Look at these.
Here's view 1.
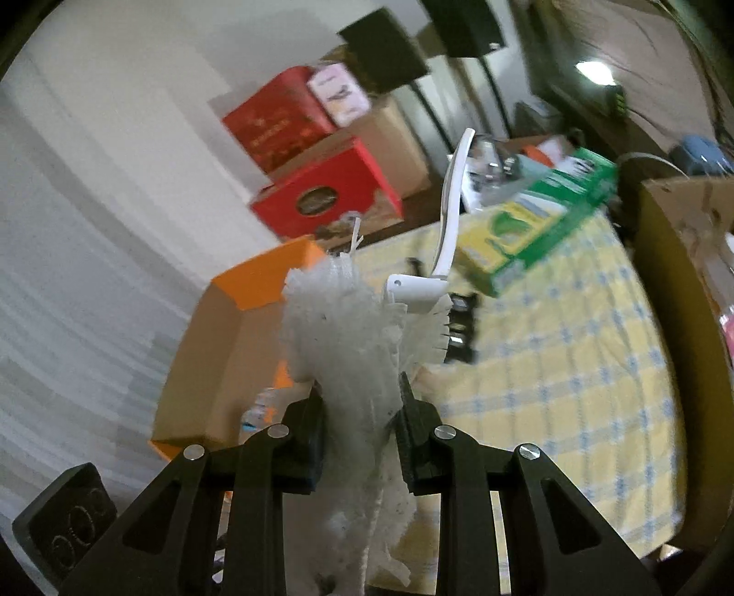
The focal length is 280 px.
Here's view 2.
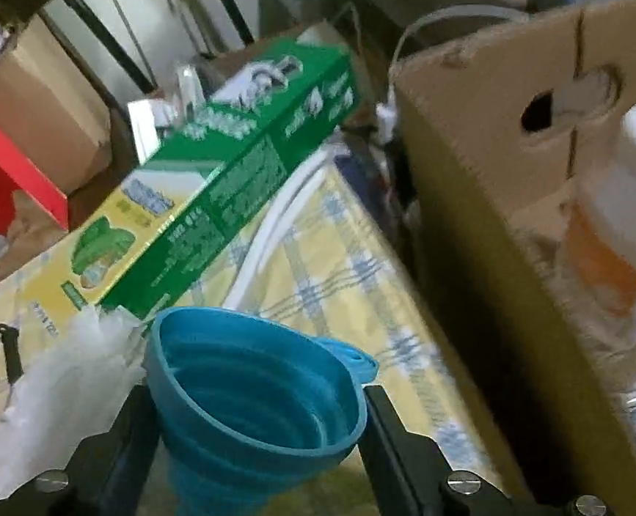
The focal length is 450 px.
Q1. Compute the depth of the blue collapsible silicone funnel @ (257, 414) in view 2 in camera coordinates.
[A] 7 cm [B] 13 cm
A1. B

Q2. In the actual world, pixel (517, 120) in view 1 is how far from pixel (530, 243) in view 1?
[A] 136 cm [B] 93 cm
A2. B

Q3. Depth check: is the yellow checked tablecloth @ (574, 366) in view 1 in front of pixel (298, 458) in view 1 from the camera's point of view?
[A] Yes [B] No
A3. B

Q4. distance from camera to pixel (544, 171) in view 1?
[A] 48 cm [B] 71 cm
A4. A

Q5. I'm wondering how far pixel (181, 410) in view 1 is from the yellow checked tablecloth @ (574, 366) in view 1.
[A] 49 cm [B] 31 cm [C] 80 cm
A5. A

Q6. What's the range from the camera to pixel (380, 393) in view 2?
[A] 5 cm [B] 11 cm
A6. B

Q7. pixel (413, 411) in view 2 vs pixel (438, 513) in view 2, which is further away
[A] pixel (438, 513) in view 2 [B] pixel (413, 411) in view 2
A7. B

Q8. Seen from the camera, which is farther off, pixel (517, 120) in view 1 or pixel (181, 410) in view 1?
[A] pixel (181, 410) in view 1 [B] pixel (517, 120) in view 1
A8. B

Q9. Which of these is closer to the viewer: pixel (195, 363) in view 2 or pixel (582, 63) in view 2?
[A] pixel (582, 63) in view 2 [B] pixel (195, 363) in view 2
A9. B

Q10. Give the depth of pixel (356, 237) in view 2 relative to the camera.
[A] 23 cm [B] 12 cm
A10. A

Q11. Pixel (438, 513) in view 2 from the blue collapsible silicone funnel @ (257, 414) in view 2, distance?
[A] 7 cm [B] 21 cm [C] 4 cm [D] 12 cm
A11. A

